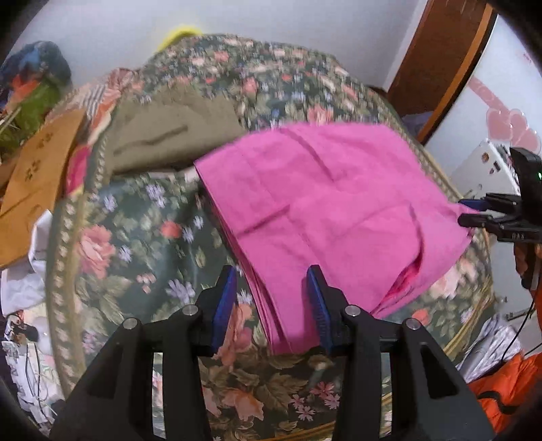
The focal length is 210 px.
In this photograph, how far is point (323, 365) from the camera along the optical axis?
0.399 ft

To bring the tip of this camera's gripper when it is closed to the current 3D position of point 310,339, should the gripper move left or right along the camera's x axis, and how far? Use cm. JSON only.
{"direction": "right", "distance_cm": 2.2}

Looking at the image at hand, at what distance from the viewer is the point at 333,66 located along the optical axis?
496 millimetres

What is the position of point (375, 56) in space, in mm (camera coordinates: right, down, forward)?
(1069, -1673, 1454)

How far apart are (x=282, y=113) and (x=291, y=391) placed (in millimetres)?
384

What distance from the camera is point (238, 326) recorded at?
6.24 inches

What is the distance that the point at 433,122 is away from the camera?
979mm

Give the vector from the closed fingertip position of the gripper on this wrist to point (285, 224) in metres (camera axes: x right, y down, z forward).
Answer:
(0.009, -0.031, 0.012)

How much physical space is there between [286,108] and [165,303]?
351mm

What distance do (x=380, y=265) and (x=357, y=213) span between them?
4.0 cm

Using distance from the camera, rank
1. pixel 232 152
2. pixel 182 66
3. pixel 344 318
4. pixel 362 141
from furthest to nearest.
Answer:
1. pixel 182 66
2. pixel 362 141
3. pixel 232 152
4. pixel 344 318

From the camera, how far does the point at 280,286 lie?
116 mm

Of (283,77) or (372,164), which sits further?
(283,77)

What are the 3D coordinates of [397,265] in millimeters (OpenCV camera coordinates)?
(87, 32, 123)

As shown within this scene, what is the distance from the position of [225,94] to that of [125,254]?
0.36 m

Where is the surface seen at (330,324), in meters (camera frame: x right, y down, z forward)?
(0.022, 0.040, 0.069)

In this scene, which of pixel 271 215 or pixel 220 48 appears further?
pixel 220 48

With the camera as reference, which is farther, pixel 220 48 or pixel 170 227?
pixel 220 48

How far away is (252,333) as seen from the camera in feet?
0.50

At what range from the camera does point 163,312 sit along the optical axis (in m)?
0.16

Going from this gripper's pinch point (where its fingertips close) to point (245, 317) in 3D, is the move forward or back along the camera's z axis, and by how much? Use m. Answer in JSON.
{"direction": "forward", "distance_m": 0.031}

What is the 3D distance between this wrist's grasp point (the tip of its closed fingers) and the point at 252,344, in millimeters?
71

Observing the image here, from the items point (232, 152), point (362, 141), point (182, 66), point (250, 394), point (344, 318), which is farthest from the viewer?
point (182, 66)

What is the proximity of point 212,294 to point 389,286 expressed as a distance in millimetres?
110

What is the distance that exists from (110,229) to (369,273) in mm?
239

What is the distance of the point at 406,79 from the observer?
4.894 ft

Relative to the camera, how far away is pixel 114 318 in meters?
0.14
